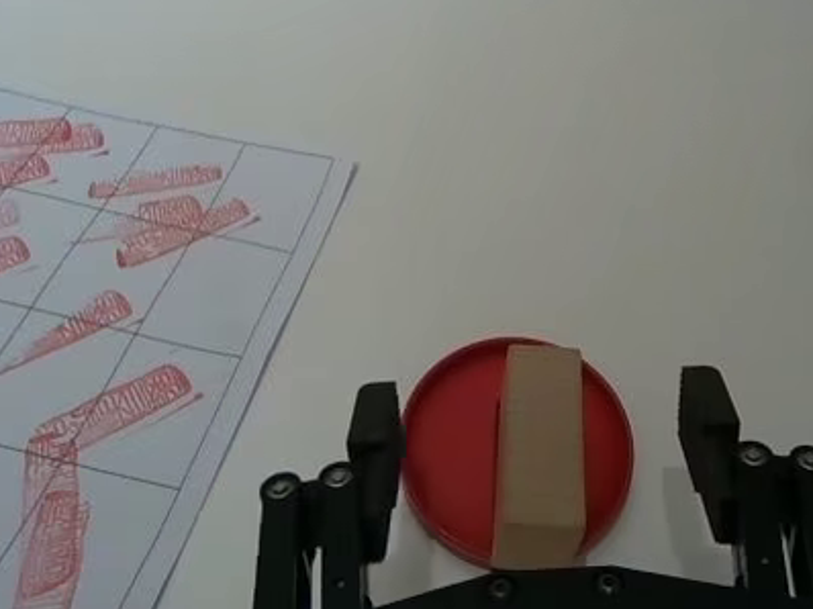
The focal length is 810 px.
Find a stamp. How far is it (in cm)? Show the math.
Position in the image: (540, 473)
Opposite edges: (499, 455), (582, 459)
Span in the image = sqrt((582 - 499)^2 + (459 - 455)^2) = 83 px
Real span ≈ 1.9 cm
Depth = focal length * real span / span in the image = 810 * 1.9 / 83 = 18.5 cm
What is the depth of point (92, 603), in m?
0.191
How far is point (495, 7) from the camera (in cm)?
34.7
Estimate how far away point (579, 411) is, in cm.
19.3
